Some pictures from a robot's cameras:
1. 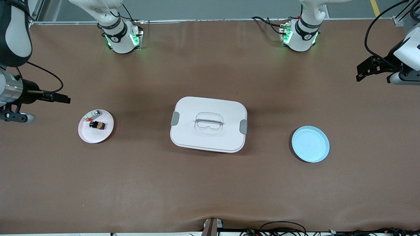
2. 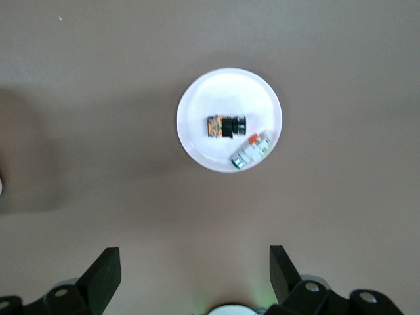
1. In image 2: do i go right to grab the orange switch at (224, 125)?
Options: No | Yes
Yes
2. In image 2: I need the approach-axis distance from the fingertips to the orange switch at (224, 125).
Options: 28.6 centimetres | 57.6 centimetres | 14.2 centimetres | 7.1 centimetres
28.6 centimetres
